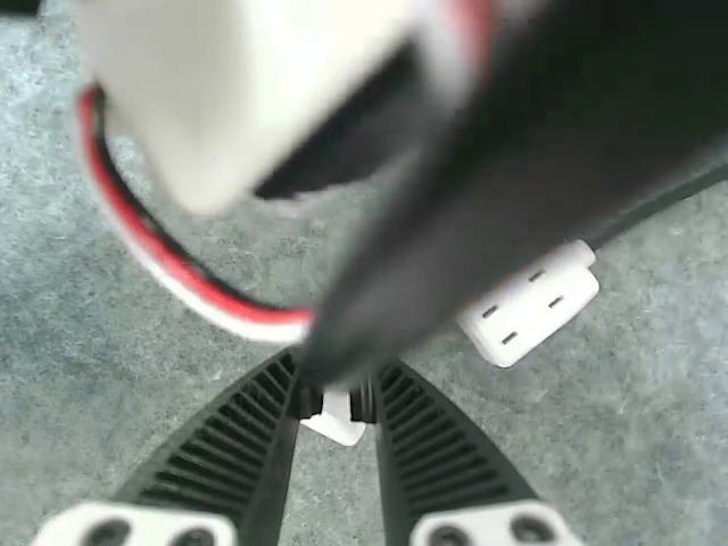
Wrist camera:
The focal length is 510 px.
* **point column 355, row 474 z distance from camera:** 20.2 cm
* **point column 25, row 57 z distance from camera:** 19.8 cm
* **lens-to-point column 362, row 198 distance:** 20.6 cm
* **point column 711, row 256/point column 193, row 121 farther from lens:** Point column 711, row 256
* **point column 576, row 414 z distance from camera:** 20.9 cm
* **distance from camera to point column 551, row 486:** 20.7 cm
* **point column 25, row 57 ↔ point column 362, row 198 distance:** 14.2 cm
* **3D dist point column 551, row 486 to point column 576, row 414:** 3.0 cm
